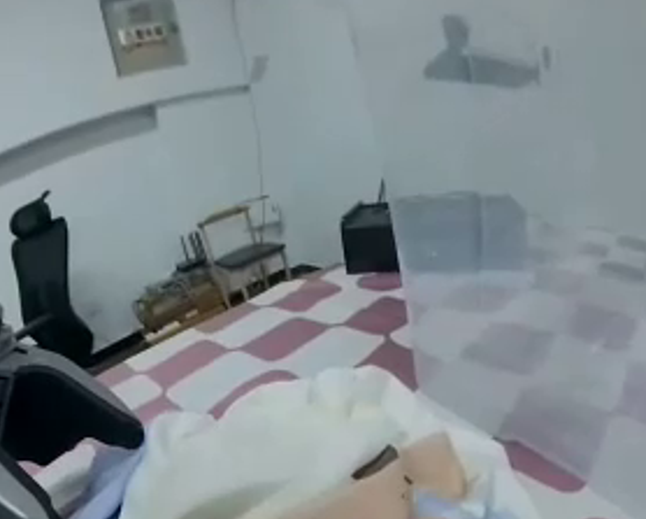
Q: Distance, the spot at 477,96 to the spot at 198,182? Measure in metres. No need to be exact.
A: 2.5 m
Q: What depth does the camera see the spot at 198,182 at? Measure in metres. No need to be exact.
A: 2.5 m
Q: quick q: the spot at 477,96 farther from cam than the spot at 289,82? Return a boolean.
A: false
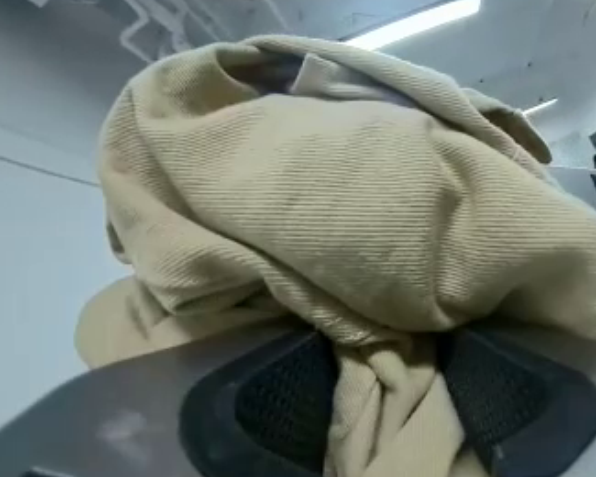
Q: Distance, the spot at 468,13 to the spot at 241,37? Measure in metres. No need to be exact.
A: 2.0 m
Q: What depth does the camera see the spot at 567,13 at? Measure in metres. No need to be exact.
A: 1.7 m
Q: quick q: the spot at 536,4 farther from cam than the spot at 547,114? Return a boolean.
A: false
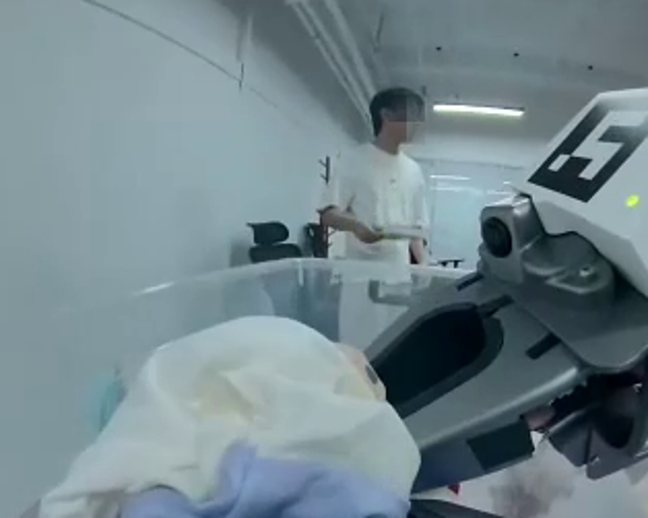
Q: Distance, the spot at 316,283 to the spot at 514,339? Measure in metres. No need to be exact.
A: 0.4 m
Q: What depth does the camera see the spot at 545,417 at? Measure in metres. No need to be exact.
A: 0.1 m
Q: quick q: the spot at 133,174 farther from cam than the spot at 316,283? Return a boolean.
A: true
